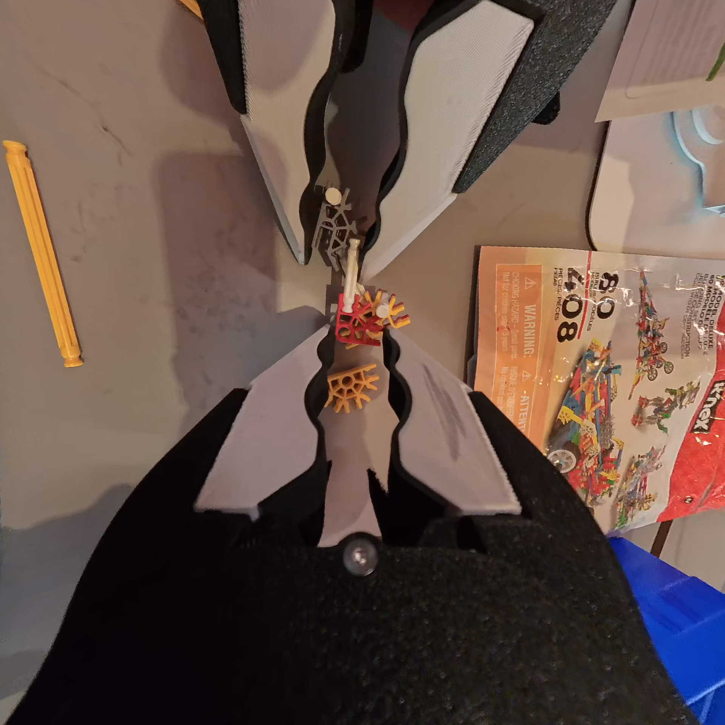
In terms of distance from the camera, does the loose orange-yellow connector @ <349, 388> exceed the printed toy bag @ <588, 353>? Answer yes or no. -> No.
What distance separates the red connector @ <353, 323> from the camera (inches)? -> 5.9
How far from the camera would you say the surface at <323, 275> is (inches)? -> 6.4
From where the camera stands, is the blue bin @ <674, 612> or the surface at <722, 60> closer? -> surface at <722, 60>
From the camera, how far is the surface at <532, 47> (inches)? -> 2.8
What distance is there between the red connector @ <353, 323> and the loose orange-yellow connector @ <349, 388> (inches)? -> 1.6
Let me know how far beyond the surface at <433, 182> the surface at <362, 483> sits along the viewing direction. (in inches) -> 3.8
